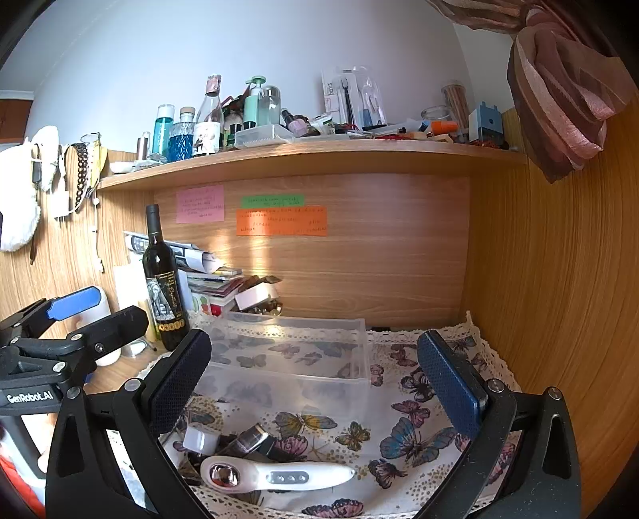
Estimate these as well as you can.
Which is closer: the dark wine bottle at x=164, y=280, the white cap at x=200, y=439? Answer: white cap
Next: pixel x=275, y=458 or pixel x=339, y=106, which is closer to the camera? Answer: pixel x=275, y=458
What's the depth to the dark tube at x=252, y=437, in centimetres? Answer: 21.3
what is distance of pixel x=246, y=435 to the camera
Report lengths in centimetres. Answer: 21.5
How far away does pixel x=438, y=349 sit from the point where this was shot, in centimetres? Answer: 8.7
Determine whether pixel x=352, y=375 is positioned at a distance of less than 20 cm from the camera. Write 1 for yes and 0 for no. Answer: 0
